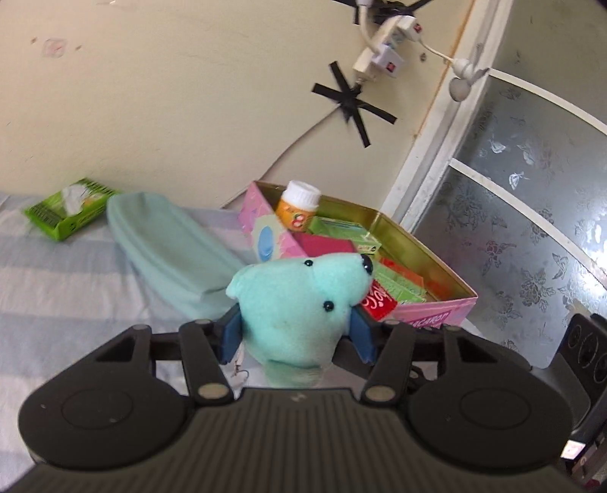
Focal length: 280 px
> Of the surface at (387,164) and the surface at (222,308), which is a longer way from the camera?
the surface at (387,164)
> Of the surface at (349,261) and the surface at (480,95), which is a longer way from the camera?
the surface at (480,95)
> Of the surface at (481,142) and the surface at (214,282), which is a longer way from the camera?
the surface at (481,142)
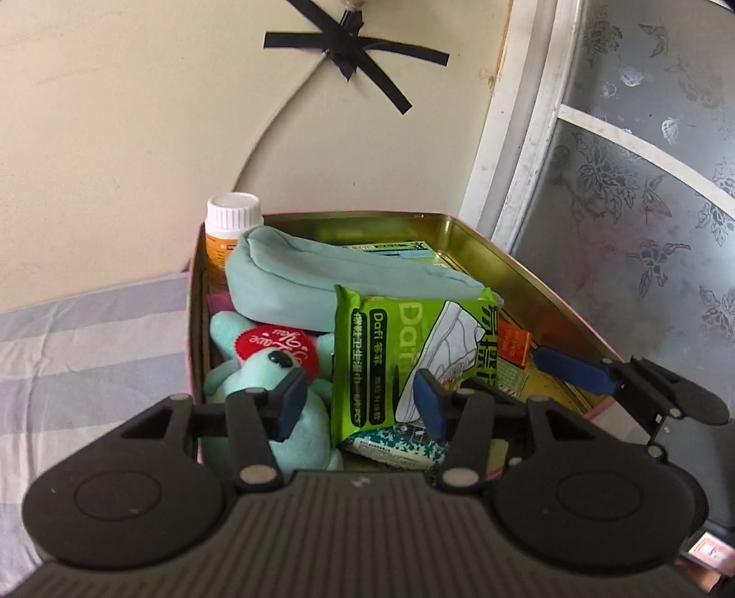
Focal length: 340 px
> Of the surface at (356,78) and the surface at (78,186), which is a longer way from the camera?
the surface at (356,78)
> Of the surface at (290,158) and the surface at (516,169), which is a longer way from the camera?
the surface at (516,169)
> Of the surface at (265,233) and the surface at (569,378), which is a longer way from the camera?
the surface at (265,233)
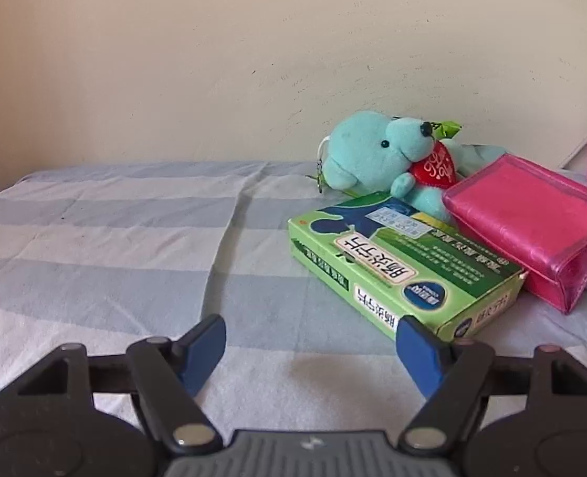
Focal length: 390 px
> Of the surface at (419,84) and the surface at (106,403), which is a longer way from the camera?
the surface at (419,84)
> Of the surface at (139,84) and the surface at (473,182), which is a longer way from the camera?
the surface at (139,84)
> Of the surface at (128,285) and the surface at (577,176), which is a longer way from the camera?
the surface at (577,176)
